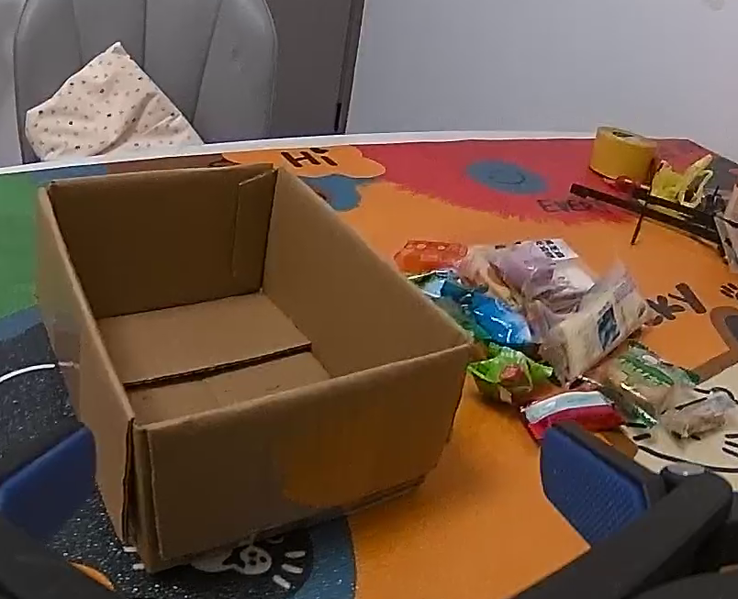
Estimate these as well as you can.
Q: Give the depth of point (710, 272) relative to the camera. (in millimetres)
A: 636
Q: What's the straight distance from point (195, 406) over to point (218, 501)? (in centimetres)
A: 11.5
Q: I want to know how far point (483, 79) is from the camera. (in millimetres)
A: 1667
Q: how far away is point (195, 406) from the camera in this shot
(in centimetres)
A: 36.9
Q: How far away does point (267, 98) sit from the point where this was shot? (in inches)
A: 44.9
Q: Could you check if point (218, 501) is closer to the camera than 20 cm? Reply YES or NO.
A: NO
